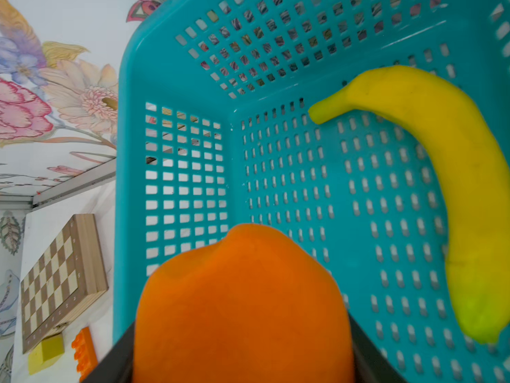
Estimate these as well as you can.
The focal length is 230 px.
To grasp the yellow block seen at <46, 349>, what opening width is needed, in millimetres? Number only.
43
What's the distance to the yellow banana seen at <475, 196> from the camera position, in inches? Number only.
4.5
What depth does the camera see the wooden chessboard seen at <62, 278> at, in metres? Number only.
0.358
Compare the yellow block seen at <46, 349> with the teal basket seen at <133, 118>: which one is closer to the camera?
teal basket
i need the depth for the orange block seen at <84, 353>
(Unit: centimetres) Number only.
33.7
